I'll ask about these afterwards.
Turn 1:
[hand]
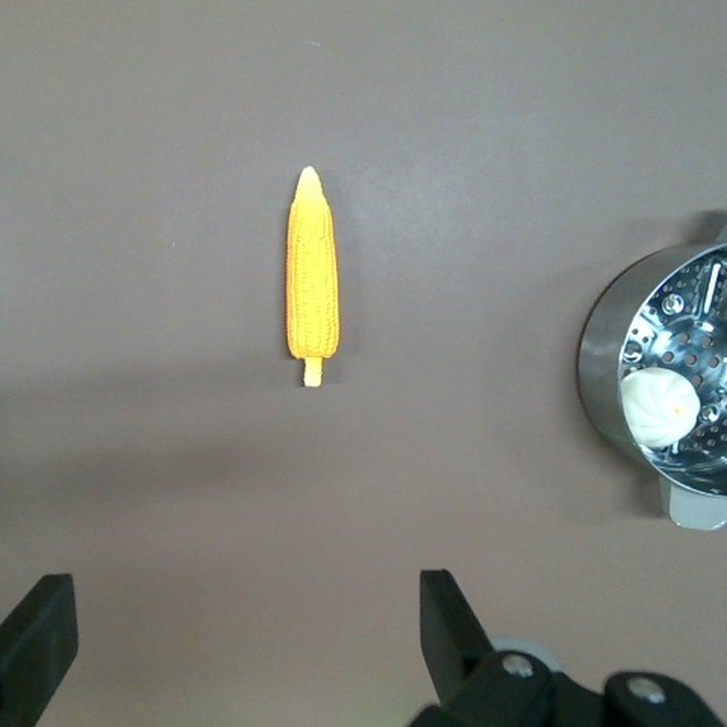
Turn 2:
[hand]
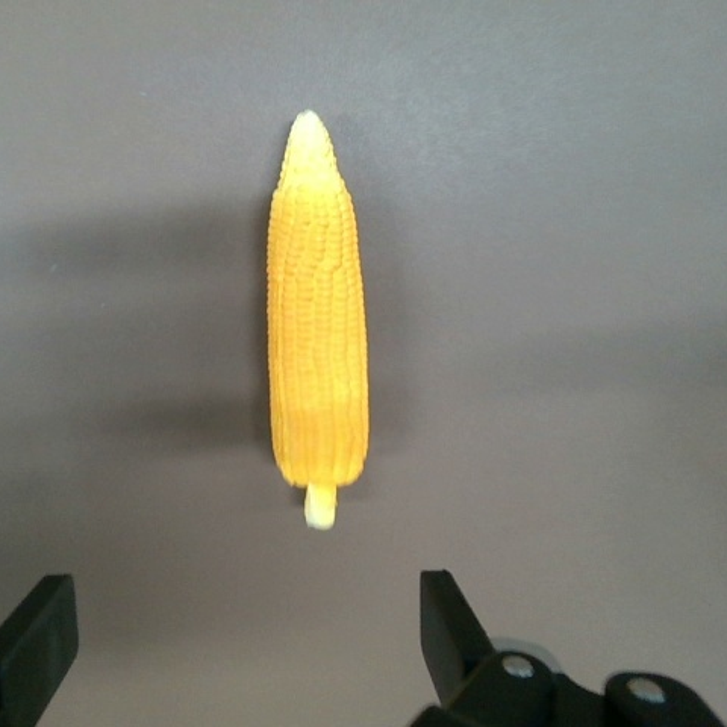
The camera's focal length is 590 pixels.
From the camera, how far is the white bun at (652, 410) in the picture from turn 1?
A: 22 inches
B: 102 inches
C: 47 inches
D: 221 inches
A

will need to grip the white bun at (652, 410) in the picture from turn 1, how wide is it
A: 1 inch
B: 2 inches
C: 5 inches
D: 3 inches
D

